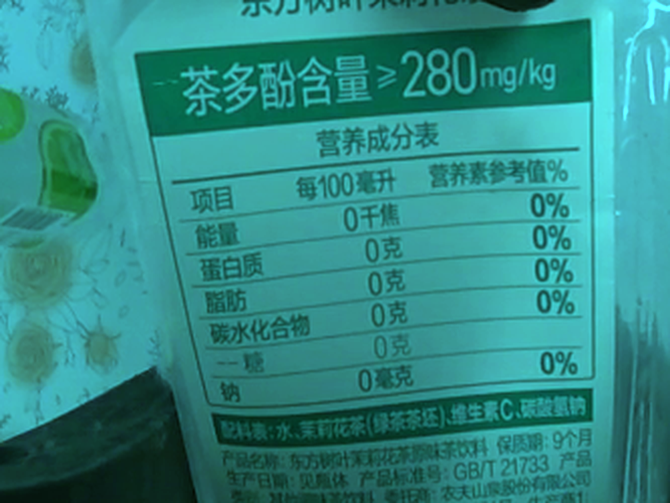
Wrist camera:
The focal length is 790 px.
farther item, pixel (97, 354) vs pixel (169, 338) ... pixel (97, 354)
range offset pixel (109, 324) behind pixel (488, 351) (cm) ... 29.6
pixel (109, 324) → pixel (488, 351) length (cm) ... 32.1
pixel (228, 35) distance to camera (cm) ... 8.2
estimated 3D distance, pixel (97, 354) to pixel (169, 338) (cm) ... 30.9
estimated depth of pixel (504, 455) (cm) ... 9.5
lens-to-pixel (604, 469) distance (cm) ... 9.5
